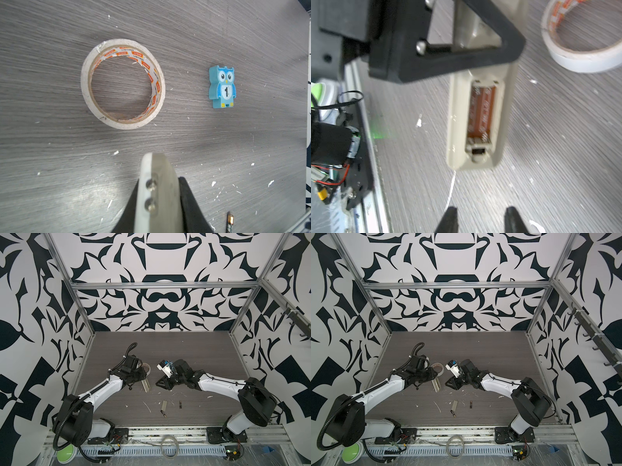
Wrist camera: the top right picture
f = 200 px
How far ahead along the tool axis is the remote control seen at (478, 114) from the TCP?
6.4 cm
